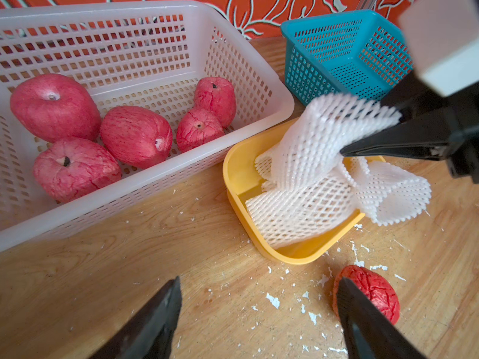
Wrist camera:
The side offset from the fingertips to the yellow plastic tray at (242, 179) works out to 2.4 centimeters to the left.
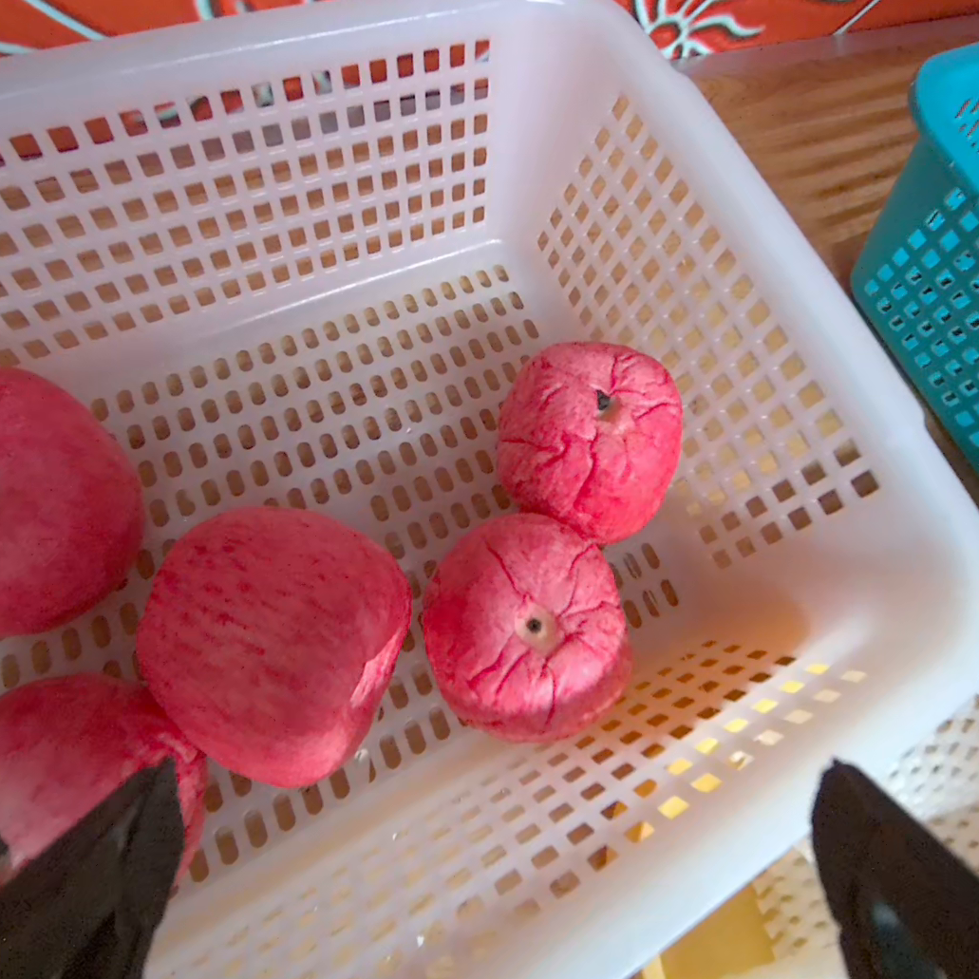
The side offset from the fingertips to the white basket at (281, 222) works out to 8.5 centimeters to the left.
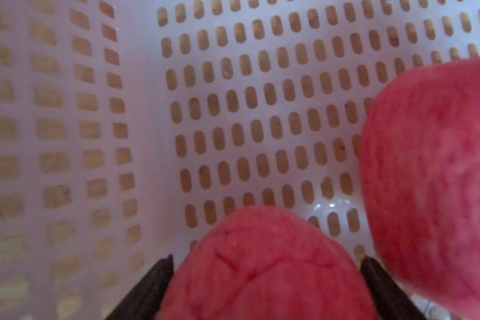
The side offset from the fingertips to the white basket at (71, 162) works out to 6.9 centimeters to the left.
